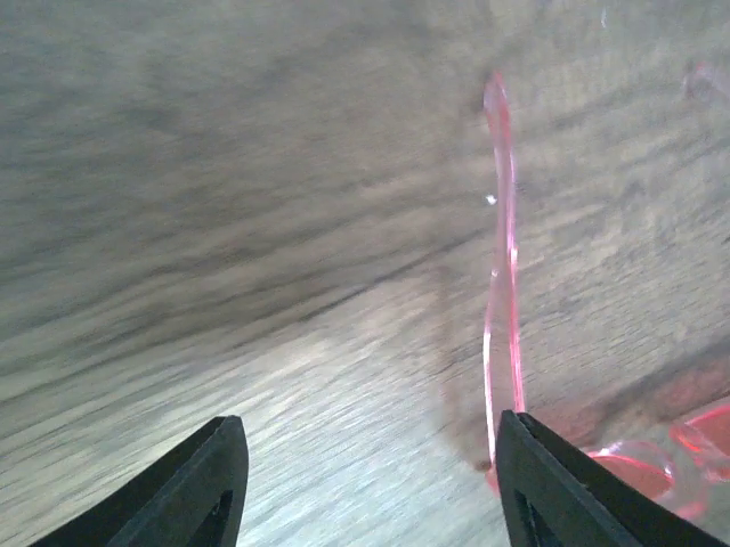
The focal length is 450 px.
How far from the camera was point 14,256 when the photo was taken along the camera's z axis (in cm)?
12.5

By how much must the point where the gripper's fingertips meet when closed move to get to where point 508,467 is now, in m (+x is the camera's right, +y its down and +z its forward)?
(0.027, 0.003, -0.008)

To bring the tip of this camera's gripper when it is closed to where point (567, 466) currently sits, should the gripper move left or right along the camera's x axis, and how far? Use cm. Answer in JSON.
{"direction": "right", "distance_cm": 2.9}

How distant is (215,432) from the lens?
0.267ft

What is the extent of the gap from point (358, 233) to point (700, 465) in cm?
18.6

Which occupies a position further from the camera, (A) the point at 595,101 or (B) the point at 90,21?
(A) the point at 595,101

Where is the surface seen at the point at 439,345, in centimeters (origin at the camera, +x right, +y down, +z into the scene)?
(2.5, 2.5, 16.2)

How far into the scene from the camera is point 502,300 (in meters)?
0.168

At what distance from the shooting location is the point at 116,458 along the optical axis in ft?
0.440

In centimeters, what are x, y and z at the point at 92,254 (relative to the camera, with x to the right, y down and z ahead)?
(-8.2, -0.7, 13.1)

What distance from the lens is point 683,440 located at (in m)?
0.193

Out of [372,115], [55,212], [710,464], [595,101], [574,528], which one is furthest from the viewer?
[710,464]

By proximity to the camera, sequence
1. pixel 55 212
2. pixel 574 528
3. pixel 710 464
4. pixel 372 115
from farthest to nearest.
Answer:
pixel 710 464 → pixel 372 115 → pixel 55 212 → pixel 574 528

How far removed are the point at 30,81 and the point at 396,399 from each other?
148 millimetres

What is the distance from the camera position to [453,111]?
0.160 meters

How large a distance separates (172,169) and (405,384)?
0.342 feet

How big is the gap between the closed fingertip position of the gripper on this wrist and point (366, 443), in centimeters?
6.5

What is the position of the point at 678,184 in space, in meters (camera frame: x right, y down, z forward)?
(0.132, -0.040, 0.190)

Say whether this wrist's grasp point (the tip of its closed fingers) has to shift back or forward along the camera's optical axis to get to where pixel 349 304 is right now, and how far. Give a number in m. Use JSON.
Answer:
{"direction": "forward", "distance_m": 0.057}

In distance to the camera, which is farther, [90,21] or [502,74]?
[502,74]

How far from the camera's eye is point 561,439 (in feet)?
0.253

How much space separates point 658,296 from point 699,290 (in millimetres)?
23

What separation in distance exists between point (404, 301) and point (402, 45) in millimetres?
89

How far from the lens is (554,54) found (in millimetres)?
171

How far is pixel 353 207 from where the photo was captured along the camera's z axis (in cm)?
15.2

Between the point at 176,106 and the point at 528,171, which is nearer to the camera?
the point at 176,106
